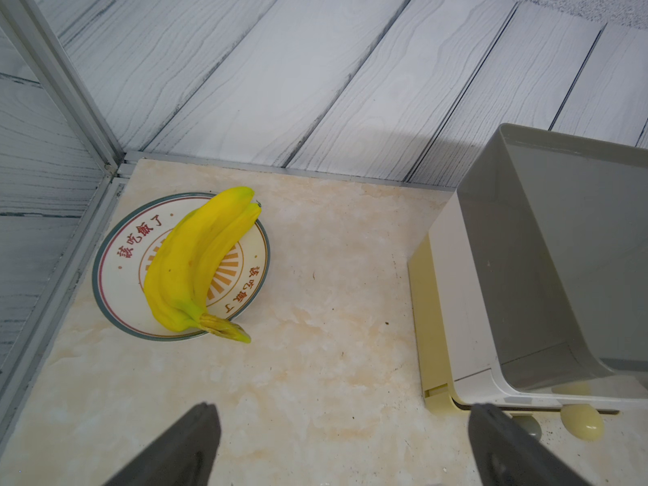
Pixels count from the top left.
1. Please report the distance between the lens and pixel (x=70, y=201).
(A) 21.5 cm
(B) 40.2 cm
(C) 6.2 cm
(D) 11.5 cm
B
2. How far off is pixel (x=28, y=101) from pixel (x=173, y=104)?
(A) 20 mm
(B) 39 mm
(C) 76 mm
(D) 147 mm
D
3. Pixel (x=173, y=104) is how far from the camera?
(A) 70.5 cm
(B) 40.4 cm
B
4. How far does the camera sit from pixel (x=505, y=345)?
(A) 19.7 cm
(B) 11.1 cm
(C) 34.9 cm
A
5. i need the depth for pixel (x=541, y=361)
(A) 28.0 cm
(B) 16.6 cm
B
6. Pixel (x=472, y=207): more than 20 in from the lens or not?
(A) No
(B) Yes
A
